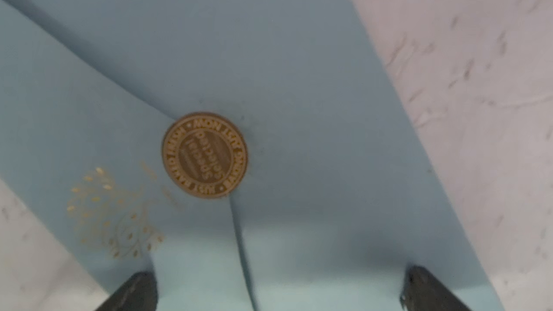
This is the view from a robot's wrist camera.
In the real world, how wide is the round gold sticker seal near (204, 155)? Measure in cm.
2.6 cm
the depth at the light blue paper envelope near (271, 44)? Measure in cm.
8.1 cm
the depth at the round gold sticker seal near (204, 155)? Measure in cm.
8.7 cm
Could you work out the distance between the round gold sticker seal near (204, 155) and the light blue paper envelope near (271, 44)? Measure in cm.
3.6 cm
